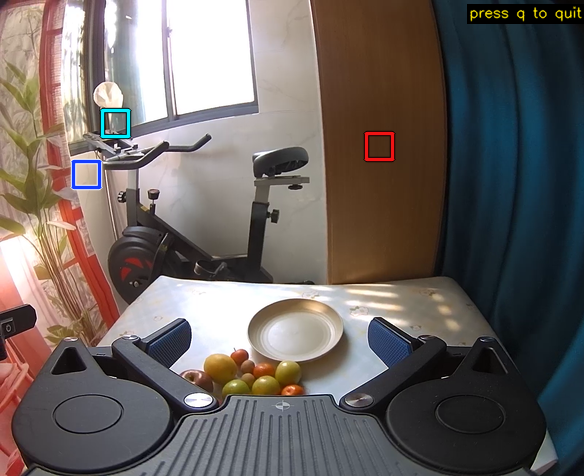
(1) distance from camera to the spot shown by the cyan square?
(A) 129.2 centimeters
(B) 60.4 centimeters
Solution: (A)
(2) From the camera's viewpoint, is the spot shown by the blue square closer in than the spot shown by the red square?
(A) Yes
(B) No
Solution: (B)
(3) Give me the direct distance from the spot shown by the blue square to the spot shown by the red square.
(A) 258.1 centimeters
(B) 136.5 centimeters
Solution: (B)
